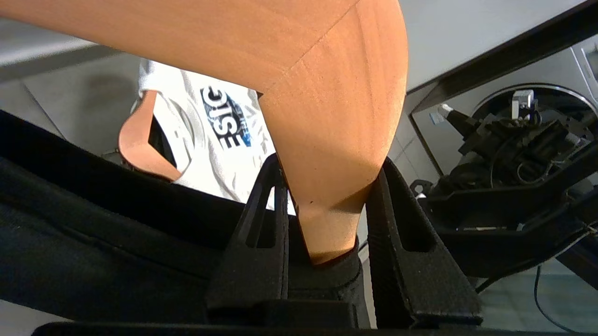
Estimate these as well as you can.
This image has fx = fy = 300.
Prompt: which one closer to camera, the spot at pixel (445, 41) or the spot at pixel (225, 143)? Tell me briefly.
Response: The spot at pixel (225, 143), it seems.

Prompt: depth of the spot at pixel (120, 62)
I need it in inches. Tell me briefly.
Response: About 33.3 in from the camera.

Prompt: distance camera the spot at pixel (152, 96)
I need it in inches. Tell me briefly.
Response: Approximately 20.7 in.

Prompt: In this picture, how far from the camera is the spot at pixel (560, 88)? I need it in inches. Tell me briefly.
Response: Estimated at 44.4 in.

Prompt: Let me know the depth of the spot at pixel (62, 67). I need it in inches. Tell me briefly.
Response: Roughly 28.6 in from the viewpoint.

